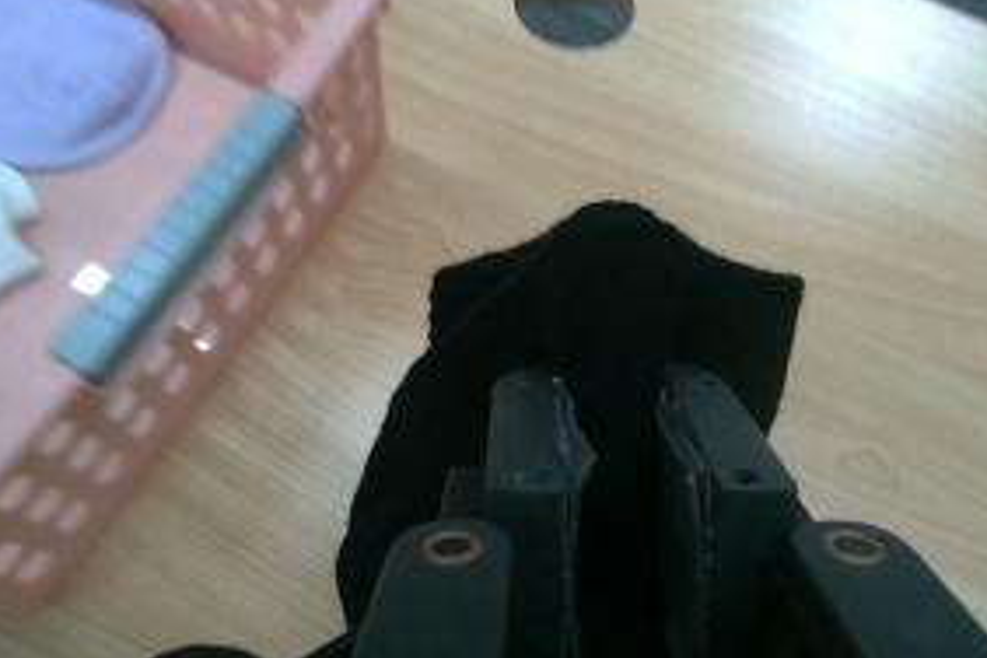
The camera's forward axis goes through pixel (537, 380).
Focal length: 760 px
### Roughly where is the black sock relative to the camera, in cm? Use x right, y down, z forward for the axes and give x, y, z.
(1.1, -1.0, 10.0)

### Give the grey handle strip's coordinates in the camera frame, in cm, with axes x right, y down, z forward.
(-8.1, -3.1, 16.8)

